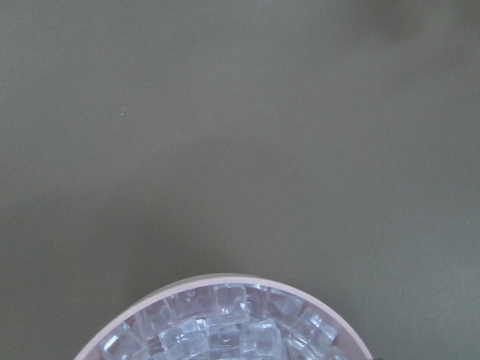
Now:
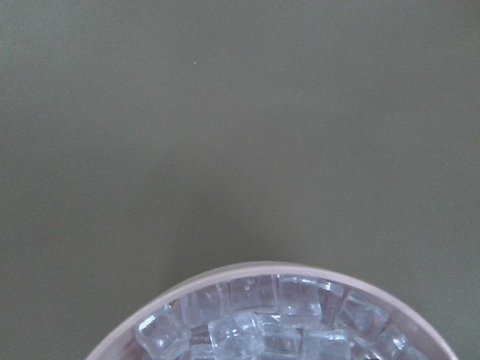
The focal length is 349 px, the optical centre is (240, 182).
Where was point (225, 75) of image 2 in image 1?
[153, 119]
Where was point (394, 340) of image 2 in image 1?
[310, 319]
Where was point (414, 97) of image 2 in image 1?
[314, 116]
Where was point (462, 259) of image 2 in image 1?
[373, 242]
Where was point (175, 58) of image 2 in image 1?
[108, 110]
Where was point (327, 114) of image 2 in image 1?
[245, 139]
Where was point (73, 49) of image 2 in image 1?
[14, 114]
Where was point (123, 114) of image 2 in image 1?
[68, 164]
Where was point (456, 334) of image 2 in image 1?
[378, 304]
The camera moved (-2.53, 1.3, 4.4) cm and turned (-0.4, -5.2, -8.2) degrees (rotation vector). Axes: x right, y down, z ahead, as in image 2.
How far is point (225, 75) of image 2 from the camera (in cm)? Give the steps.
Match in image 1: (153, 119)
Lens distortion: small
Without the rotation = (153, 119) rotated by (0.4, 5.2, 8.2) degrees = (196, 108)
Shift in y = 108 - 75 = 33 px
Pixels from centre = 108 - 182 = -74 px
Depth = (focal length · move down - pixels from centre · move ahead) / shift = (349 · 1.3 - (-74) · 4.4) / 33 = (453.7 - (-325.6)) / 33 = 779.3 / 33 = 23.6 cm
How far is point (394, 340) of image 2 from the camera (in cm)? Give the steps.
Match in image 1: (310, 319)
Lens distortion: small
Without the rotation = (310, 319) rotated by (0.4, 5.2, 8.2) degrees = (323, 330)
Shift in x = 323 - 394 = -71 px
Pixels from centre = 323 - 240 = 83 px
Depth = (focal length · move right - pixels from centre · move ahead) / shift = (349 · (-2.53) - 83 · 4.4) / (-71) = (-882.97 - 365.2) / (-71) = -1248.17 / (-71) = 17.6 cm
